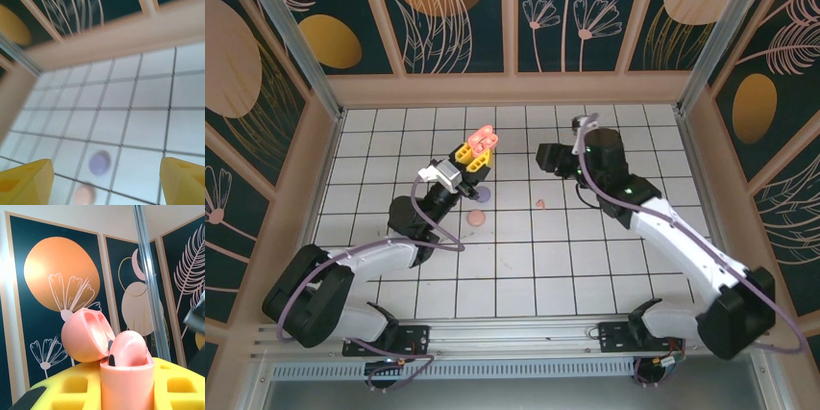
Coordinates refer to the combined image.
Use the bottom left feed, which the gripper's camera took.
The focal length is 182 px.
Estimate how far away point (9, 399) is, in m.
0.447
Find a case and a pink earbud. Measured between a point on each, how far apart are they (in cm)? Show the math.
Case: at (126, 382), depth ≈ 6.7 cm
Pink earbud: at (129, 348), depth ≈ 7.6 cm
Gap in the image plane ≈ 1.0 cm
Depth gap = 7.6 - 6.7 = 0.9 cm
Distance = √(gap in the image plane² + depth gap²) = √(1.0² + 0.9²) = 1.3 cm
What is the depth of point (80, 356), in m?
0.080
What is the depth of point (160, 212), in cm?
85.0
